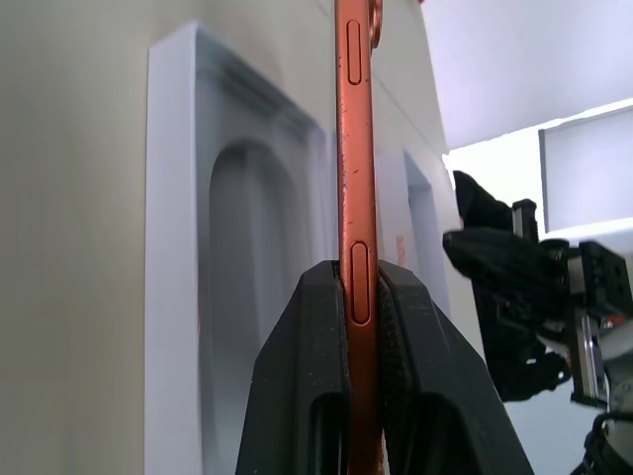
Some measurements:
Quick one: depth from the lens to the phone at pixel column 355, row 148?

8.9 cm

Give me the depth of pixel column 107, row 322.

10.6 cm

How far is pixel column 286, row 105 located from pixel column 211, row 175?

7.4 cm

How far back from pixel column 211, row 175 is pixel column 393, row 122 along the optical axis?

25.5 cm

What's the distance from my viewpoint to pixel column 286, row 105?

20.1 cm

